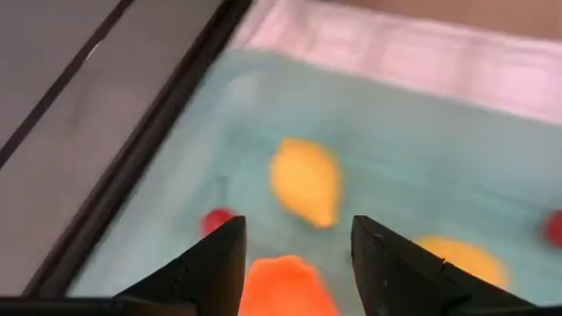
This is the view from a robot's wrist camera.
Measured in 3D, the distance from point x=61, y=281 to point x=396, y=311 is 24.7 cm.
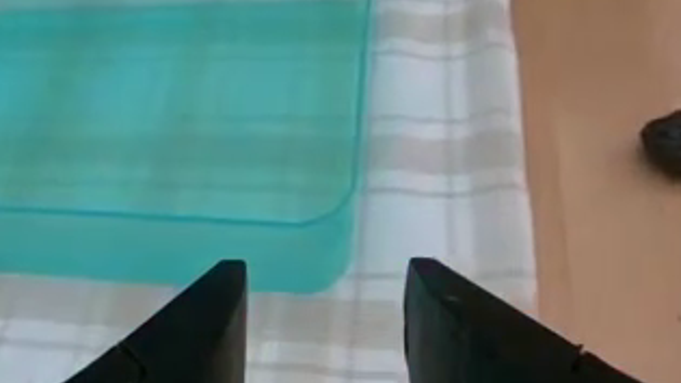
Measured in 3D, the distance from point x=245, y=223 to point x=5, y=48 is 22.9 cm.
